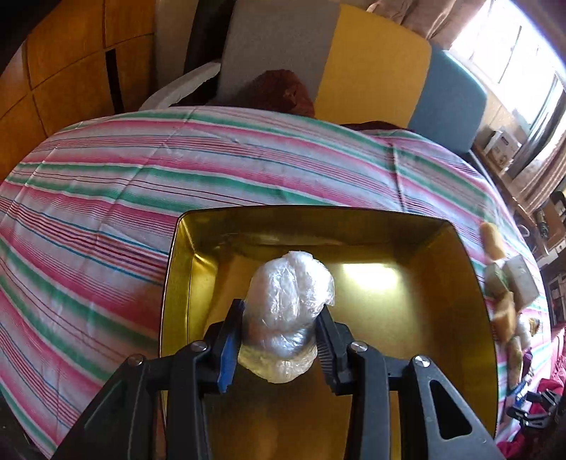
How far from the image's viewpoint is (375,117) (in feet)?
2.181

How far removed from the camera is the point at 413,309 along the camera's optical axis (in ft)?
0.616

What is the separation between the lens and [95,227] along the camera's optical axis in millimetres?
179

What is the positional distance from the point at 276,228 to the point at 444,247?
194mm

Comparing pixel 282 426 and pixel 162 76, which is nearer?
pixel 282 426

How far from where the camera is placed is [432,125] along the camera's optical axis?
0.618 meters

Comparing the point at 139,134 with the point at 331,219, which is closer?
the point at 331,219

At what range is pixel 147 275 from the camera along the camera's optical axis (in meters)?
0.168

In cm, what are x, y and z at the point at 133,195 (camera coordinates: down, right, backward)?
(-6.0, -16.9, -20.7)

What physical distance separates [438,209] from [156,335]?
41.2 centimetres

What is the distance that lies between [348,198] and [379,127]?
0.964ft

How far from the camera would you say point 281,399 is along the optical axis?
135mm

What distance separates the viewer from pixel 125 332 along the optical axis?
0.455ft

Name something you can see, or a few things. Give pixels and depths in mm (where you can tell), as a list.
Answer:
- gold tin (471, 283)
- striped bed (142, 177): 221 mm

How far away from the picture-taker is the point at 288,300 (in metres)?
0.101

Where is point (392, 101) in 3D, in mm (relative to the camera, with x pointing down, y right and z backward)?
(-546, 429, -600)

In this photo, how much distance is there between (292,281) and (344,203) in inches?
6.66

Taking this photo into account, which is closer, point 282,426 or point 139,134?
point 282,426
